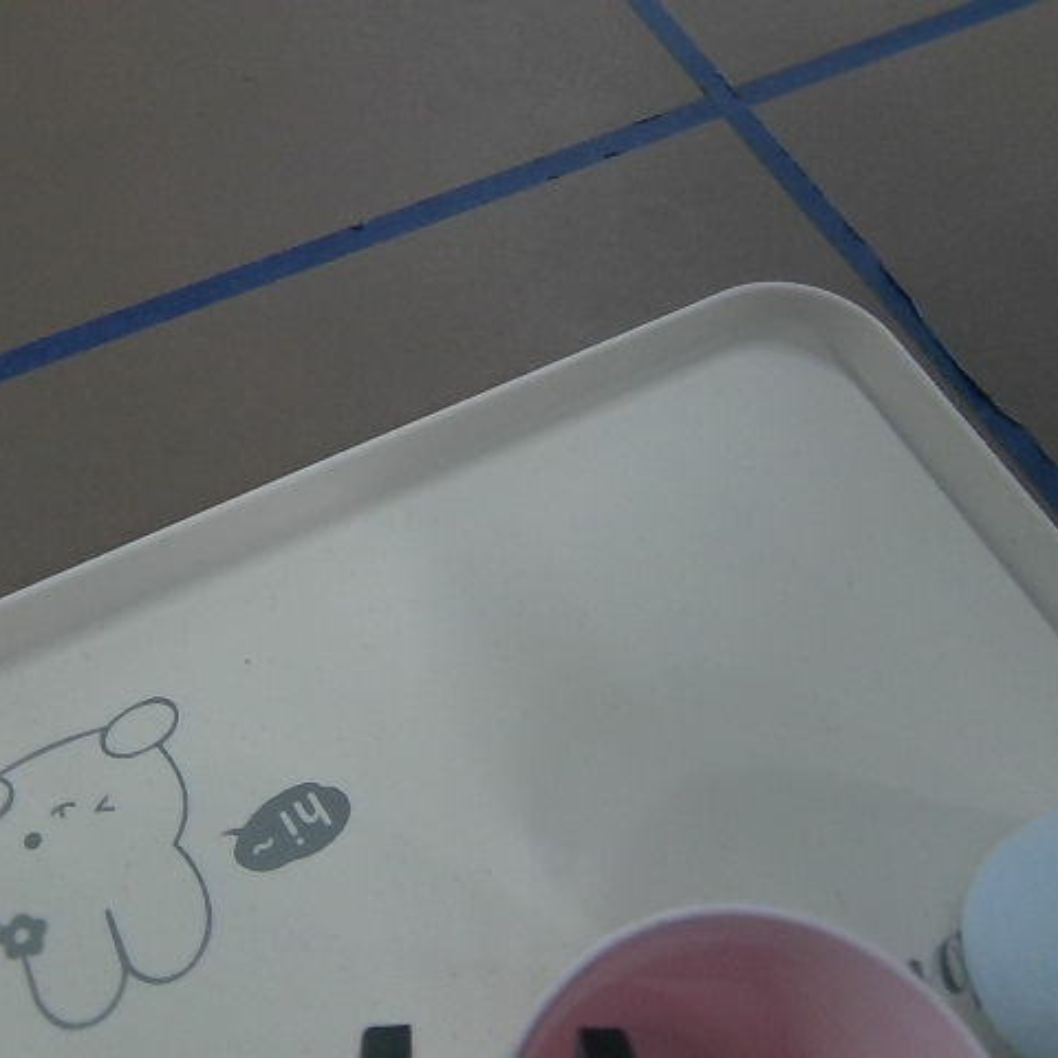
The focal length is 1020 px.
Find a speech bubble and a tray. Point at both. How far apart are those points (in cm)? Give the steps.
Speech bubble: pixel (296, 825), depth ≈ 24.0 cm
Tray: pixel (688, 618), depth ≈ 26.2 cm
Offset in the image plane ≈ 10.8 cm
Depth offset = 26.2 - 24.0 = 2.2 cm
Total distance = √(offset in the image plane² + depth offset²) = √(10.8² + 2.2²) = 11.0 cm
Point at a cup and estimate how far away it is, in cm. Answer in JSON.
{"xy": [697, 981], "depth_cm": 20.1}
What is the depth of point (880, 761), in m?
0.25
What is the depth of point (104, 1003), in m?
0.22
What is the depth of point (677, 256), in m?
0.31
